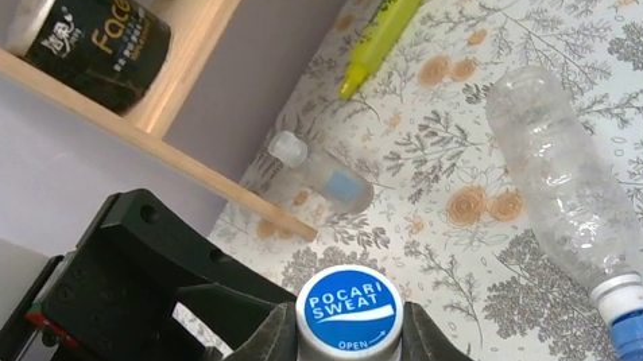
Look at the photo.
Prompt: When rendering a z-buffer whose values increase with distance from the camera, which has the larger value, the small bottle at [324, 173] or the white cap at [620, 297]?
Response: The small bottle

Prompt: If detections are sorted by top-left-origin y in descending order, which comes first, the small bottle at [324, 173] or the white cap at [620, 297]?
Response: The white cap

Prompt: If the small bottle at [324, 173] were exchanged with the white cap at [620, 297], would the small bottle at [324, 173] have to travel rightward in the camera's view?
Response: Yes

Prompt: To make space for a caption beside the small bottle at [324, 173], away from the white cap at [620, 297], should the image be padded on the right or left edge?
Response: Left

